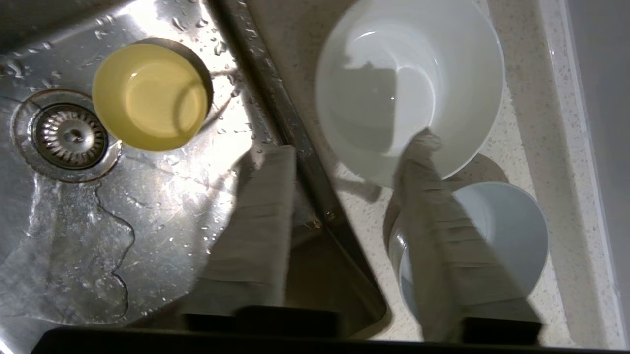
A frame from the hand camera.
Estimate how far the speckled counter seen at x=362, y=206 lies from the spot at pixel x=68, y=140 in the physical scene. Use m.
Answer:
They're about 0.388 m apart.
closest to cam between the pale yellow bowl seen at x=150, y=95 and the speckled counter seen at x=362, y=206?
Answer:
the speckled counter
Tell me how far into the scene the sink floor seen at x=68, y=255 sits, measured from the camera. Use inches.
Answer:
Depth: 17.3 in.
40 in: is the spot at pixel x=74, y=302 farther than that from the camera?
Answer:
no
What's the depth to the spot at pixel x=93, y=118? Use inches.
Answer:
Estimated at 15.8 in.
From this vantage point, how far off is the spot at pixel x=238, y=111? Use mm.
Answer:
The camera is 426 mm from the spot at pixel x=238, y=111.
